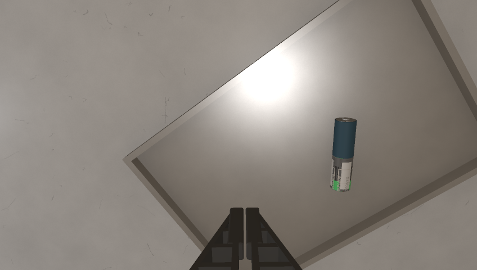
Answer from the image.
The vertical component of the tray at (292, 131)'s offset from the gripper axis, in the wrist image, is 0.011 m up.
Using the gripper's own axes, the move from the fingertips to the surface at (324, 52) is 0.069 m to the right, 0.082 m up and 0.128 m forward.
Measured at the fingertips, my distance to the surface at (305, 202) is 0.157 m.
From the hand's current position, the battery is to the right.
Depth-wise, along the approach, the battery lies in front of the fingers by 0.112 m.
